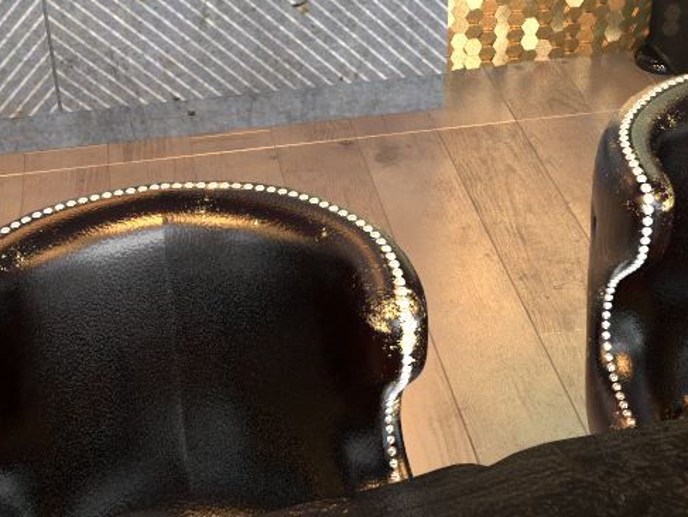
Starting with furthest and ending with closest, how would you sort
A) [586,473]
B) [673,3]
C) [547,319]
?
1. [673,3]
2. [547,319]
3. [586,473]

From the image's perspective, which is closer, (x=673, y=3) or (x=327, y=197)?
(x=327, y=197)

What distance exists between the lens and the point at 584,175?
3.39 meters

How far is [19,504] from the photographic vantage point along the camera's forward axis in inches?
52.0

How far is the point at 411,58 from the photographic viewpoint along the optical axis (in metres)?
3.57

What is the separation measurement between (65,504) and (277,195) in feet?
1.33

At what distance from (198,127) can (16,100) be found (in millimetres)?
523

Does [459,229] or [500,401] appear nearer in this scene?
[500,401]

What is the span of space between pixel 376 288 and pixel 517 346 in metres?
1.67

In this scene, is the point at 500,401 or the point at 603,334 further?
the point at 500,401

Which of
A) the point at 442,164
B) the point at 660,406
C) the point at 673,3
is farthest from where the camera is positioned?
the point at 673,3

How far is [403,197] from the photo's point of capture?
3.32 metres

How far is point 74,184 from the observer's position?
340 centimetres

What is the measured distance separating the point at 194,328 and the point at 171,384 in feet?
0.25

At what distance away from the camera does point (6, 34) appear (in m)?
3.30

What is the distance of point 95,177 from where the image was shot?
343 centimetres

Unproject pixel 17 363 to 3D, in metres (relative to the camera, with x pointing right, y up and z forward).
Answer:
(-0.33, -0.11, 1.26)

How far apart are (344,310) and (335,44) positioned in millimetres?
2345

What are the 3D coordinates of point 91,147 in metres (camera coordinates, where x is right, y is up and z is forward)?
(-0.73, 0.32, 3.56)

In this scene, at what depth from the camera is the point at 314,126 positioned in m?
3.64

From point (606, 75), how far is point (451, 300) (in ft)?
4.10

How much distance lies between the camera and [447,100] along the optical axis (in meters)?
3.75

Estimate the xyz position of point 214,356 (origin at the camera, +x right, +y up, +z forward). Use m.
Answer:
(-0.14, -0.11, 1.36)
